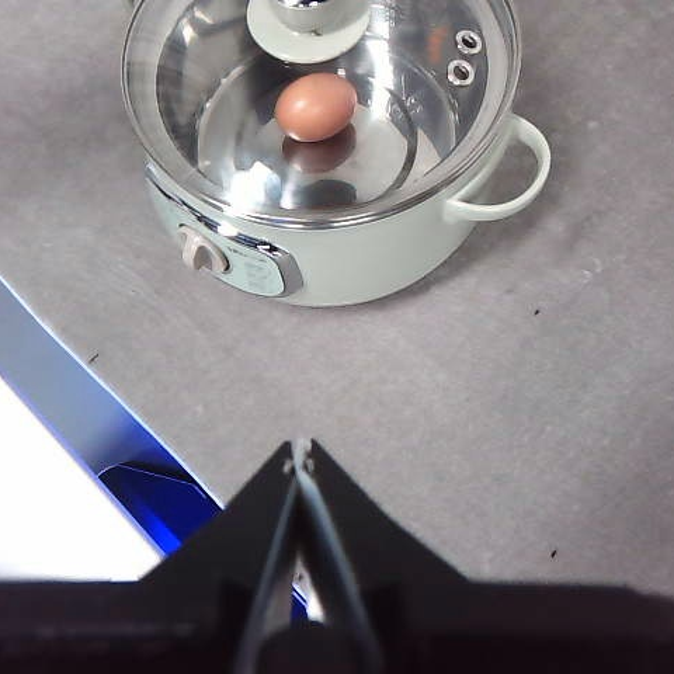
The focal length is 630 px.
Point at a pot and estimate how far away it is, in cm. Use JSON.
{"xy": [332, 259], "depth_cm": 37.8}
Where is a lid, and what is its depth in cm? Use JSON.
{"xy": [402, 114], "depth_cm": 46.8}
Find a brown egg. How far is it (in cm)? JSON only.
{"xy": [316, 107], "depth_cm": 43.0}
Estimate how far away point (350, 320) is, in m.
0.472
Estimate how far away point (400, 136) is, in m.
0.469
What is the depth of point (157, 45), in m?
0.413
